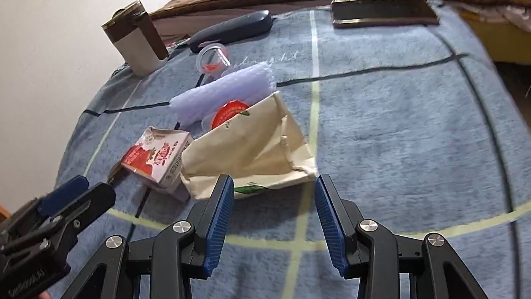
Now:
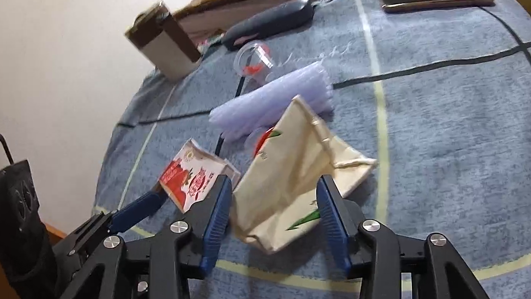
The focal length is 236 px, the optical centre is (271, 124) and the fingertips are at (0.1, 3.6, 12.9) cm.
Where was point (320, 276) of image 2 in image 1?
[254, 235]
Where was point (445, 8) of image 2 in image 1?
[390, 25]
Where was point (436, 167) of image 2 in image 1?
[358, 148]
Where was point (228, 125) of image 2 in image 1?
[185, 111]
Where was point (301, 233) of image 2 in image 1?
[238, 198]
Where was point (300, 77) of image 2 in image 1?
[248, 72]
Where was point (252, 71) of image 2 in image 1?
[211, 68]
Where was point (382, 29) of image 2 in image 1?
[328, 41]
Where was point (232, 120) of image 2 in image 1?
[188, 106]
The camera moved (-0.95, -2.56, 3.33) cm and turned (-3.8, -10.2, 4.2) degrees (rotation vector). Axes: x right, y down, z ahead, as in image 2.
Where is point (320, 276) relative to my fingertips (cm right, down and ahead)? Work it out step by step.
Match in image 1: (254, 235)
Lens distortion: too large to triangulate
Estimated depth ≈ 11.7 cm
Right of the camera ≈ 3.0 cm
Down from the camera ≈ 9.1 cm
From the fingertips = (right, down, depth) − fingertips = (3.0, 9.1, 11.7) − (0.1, 3.6, 12.9) = (2.9, 5.5, -1.2) cm
Between the fingers? no
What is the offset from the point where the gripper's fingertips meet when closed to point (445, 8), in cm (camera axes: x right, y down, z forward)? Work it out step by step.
Match in image 1: (390, 25)
Lens distortion: too large to triangulate
Estimated depth ≈ 18.4 cm
Right of the camera ≈ 19.5 cm
Down from the camera ≈ -13.0 cm
From the fingertips = (right, down, depth) − fingertips = (19.5, -13.0, 18.4) − (0.1, 3.6, 12.9) = (19.4, -16.6, 5.5) cm
Between the fingers? no
